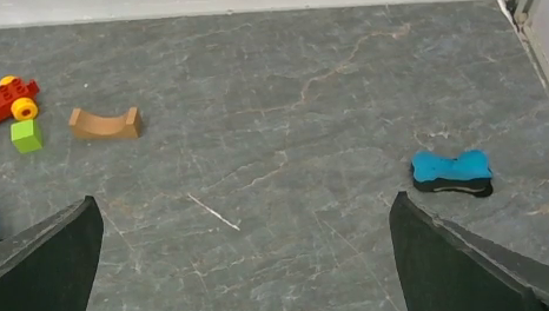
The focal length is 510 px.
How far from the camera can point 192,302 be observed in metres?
0.453

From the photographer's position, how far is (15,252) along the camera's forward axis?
3.81 inches

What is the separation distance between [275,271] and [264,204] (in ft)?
0.237

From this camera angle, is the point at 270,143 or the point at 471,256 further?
the point at 270,143

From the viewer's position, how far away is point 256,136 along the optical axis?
0.562m

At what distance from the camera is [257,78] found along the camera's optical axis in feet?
2.018

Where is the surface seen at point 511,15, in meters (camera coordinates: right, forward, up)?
(0.312, 0.682, 0.184)

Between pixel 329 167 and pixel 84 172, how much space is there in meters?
0.263

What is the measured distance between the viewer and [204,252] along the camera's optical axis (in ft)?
1.576

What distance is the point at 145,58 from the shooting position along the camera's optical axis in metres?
0.645

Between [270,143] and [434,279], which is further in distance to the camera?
[270,143]

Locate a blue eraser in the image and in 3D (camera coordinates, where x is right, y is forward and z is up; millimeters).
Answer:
(452,171), at (171, 499, -15)

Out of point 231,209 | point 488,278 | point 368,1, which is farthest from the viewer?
point 368,1

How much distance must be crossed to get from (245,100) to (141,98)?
125 mm

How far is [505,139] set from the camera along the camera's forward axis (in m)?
0.547

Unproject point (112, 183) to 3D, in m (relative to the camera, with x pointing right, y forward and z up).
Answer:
(-0.172, 0.532, -0.029)

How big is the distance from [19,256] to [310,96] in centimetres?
51.4

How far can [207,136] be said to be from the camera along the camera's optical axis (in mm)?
565
